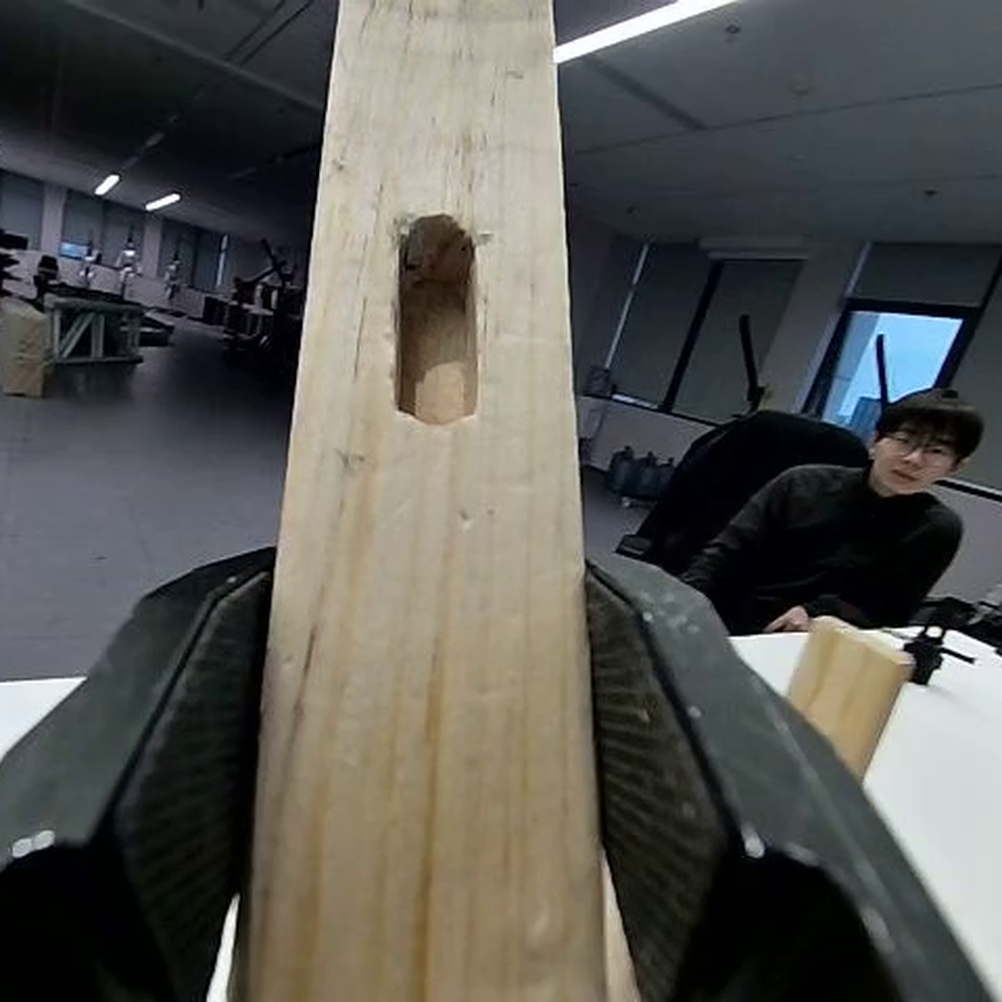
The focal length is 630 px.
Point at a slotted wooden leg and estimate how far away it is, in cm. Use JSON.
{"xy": [428, 808], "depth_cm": 7.1}
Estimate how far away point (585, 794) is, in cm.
7.3
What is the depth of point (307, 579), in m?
0.076
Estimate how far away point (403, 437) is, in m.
0.082
